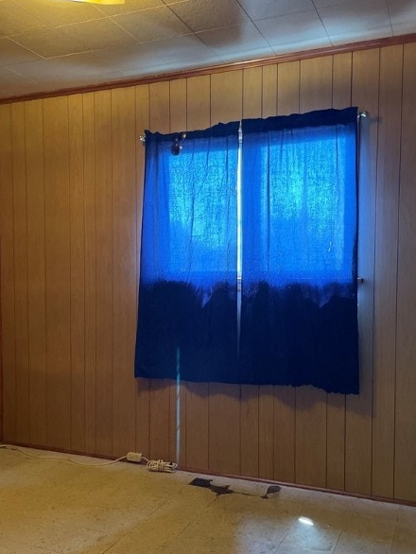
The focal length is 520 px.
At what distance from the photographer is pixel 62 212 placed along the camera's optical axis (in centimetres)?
373

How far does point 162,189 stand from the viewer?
3.30m

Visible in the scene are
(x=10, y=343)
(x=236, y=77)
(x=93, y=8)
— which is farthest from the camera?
(x=10, y=343)

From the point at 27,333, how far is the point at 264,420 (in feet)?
6.13

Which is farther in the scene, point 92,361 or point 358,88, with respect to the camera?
point 92,361

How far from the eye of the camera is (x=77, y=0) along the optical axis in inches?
86.8

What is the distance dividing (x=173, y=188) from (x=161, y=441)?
64.2 inches

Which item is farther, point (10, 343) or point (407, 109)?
point (10, 343)

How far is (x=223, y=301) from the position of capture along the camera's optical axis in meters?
3.15

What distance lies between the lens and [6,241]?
12.9 feet

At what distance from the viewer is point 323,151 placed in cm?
293

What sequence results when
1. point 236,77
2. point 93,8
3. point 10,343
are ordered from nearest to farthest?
1. point 93,8
2. point 236,77
3. point 10,343

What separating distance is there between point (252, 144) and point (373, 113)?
68cm

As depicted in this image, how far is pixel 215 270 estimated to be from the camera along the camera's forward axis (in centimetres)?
317

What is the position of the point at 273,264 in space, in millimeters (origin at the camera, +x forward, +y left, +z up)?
(3021, -378, 71)

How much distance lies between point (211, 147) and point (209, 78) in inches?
18.1

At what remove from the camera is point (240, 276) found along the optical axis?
312cm

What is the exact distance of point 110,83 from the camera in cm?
357

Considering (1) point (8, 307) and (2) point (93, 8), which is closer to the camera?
(2) point (93, 8)

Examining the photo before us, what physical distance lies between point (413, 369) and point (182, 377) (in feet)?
4.47

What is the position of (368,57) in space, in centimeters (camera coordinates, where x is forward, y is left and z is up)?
(294, -88, 120)

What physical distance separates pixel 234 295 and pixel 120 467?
1375mm

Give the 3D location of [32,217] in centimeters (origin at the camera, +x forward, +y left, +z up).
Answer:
(383, 127, 43)
